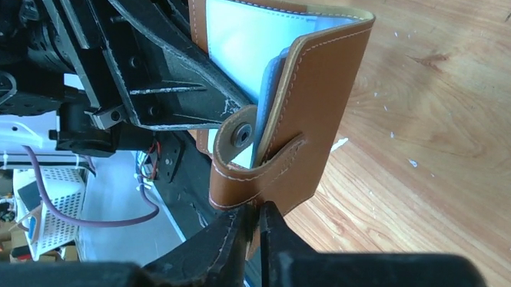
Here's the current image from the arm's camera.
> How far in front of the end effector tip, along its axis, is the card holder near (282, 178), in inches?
0.2
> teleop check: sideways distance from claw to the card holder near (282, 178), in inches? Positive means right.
0.5
